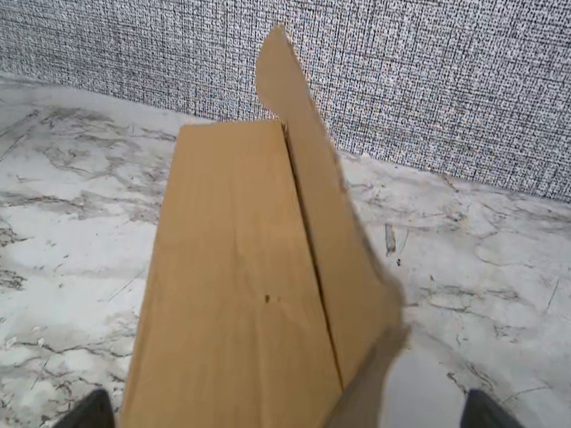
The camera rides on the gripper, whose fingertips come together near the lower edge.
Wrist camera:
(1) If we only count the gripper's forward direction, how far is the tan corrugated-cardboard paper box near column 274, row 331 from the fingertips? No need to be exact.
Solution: 0.01 metres
